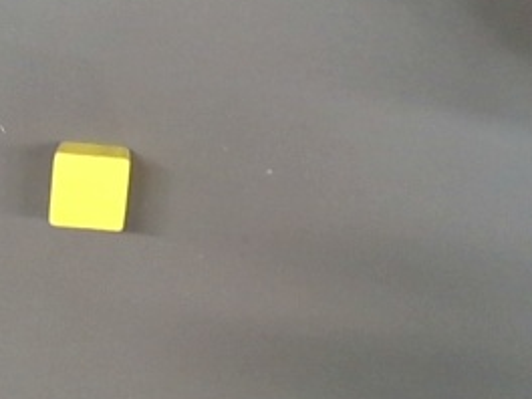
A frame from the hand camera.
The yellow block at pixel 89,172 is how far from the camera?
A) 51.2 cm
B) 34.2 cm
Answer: A
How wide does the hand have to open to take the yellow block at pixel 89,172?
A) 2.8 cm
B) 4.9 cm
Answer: B
